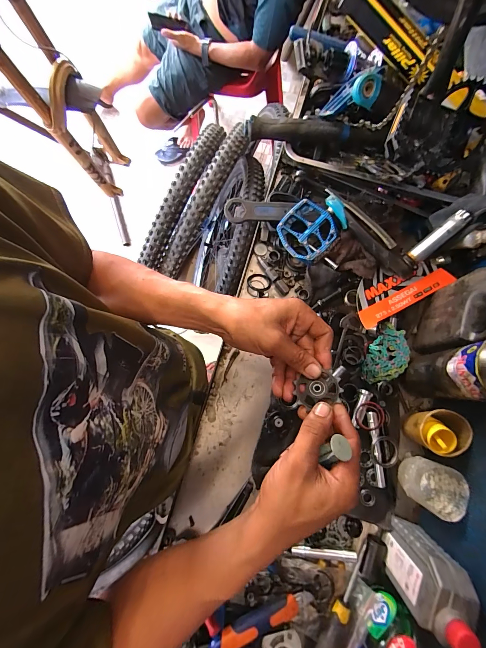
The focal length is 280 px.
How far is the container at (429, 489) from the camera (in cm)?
45.7
